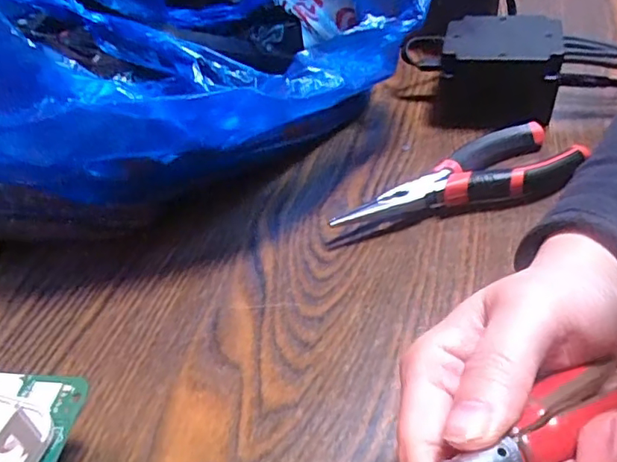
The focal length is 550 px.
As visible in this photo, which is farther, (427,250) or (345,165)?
(345,165)

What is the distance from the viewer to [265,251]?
31.4cm

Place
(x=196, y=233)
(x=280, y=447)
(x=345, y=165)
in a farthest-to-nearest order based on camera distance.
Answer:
(x=345, y=165), (x=196, y=233), (x=280, y=447)

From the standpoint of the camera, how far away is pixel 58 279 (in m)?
0.31

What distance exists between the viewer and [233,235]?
1.066 ft

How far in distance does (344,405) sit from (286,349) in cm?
4.1

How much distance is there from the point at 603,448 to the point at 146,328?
0.21 meters

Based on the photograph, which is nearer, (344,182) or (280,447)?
(280,447)

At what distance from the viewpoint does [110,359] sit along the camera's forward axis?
27.0 centimetres

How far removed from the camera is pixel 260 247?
0.32m

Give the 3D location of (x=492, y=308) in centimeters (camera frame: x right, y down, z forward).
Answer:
(5.8, 2.4, 17.2)

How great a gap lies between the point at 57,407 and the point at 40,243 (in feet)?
0.49

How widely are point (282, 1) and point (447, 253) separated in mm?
261

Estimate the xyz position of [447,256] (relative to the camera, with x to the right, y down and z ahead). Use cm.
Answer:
(7.5, 1.4, 29.7)

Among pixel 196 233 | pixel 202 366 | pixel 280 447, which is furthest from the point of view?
pixel 196 233

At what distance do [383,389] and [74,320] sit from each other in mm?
167

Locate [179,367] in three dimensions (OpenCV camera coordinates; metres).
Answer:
(-0.062, 0.066, 0.262)

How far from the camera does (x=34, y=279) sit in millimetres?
316

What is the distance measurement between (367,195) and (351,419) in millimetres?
154

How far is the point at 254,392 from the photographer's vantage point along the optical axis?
24.7 cm

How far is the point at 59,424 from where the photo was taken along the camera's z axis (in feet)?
0.68

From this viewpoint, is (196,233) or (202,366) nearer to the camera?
(202,366)

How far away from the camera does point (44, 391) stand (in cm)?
22.0
